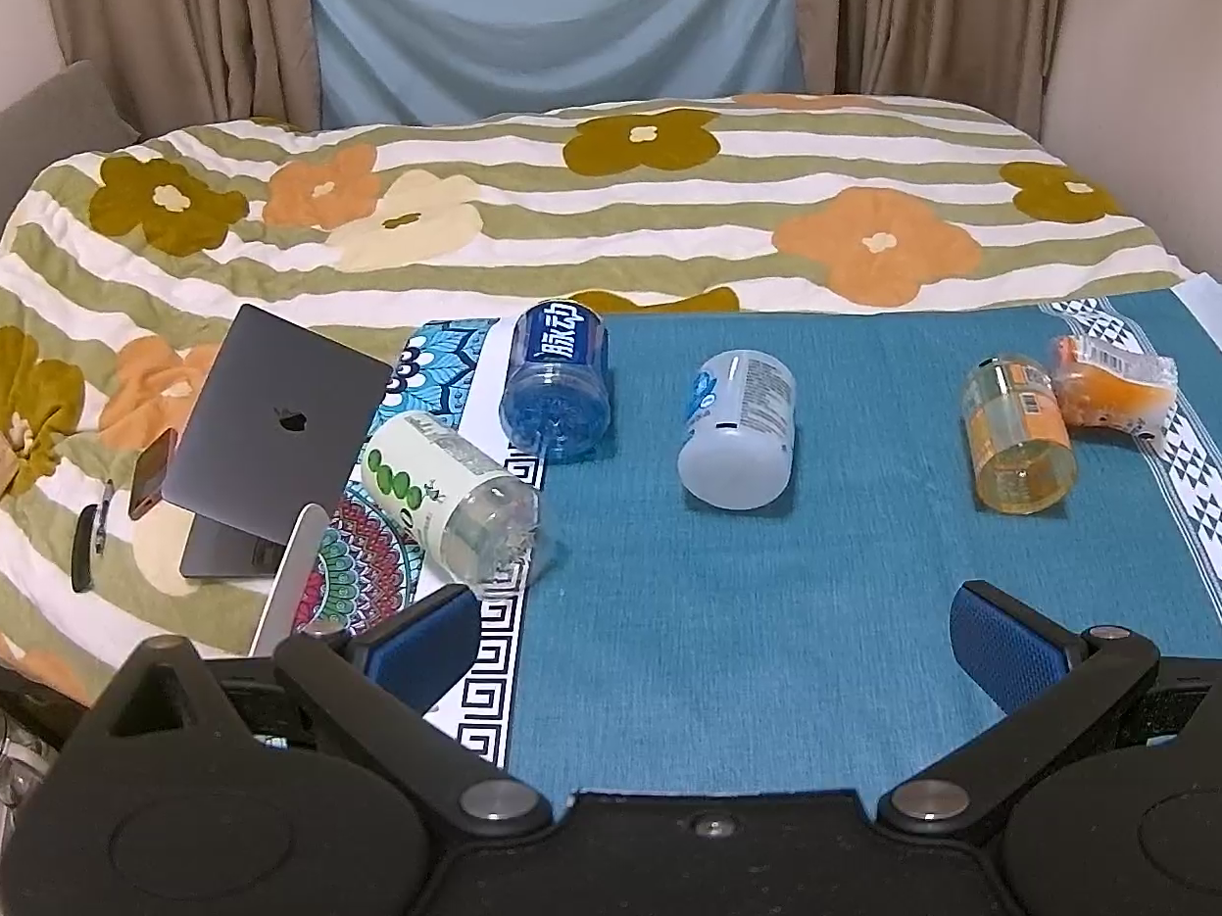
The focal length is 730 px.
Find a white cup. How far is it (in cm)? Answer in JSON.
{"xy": [738, 430], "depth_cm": 37.2}
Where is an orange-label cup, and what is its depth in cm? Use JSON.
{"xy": [1017, 435], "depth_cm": 36.8}
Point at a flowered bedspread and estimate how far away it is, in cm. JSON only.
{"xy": [731, 205], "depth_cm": 102.4}
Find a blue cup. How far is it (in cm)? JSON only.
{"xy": [557, 381], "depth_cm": 40.5}
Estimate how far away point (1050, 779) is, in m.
0.06
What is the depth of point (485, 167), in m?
1.11
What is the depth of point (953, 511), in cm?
40.4
